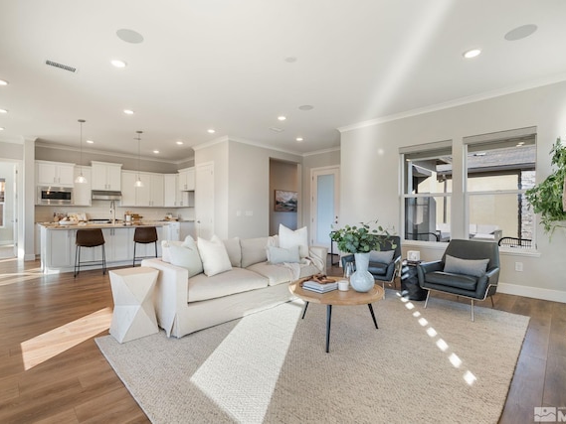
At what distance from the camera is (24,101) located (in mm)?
4395

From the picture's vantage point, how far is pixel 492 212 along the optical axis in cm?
445

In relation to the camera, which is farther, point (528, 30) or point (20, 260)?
point (20, 260)

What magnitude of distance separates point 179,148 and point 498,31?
689cm

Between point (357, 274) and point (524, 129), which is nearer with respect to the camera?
point (357, 274)

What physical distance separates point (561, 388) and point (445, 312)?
1461 millimetres

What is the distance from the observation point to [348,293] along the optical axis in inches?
108

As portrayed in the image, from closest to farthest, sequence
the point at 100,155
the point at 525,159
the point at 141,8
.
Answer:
1. the point at 141,8
2. the point at 525,159
3. the point at 100,155

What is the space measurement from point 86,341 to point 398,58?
4.22 metres

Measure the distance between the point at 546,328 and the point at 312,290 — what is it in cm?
239

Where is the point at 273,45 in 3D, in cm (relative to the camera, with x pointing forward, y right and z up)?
(296, -10, 169)

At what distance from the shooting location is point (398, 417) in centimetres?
167

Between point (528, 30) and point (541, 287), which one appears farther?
point (541, 287)

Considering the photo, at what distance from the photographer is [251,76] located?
3.65m

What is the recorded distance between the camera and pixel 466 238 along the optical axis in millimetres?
4532

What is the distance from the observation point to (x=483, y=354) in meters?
2.43

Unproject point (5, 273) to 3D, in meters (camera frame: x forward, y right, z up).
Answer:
(5.16, -5.02, -1.11)

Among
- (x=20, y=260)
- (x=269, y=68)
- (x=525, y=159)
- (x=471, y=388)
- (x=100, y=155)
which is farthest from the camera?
(x=100, y=155)

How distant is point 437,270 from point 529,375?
1.81 m

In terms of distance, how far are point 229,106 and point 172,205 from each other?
5.15 m

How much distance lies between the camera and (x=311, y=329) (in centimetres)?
288

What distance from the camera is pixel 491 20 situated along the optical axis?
262 centimetres

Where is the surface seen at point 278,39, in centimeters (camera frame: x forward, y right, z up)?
(286, -5, 170)
